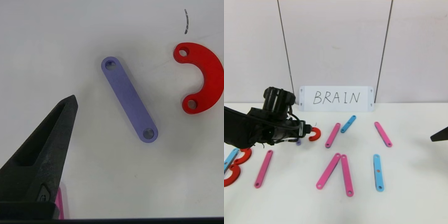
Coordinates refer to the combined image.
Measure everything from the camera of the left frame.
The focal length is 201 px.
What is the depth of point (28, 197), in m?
0.07
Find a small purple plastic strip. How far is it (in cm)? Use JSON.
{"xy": [129, 99], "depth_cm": 18.3}
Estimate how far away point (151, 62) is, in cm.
19.7
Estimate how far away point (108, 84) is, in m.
0.19
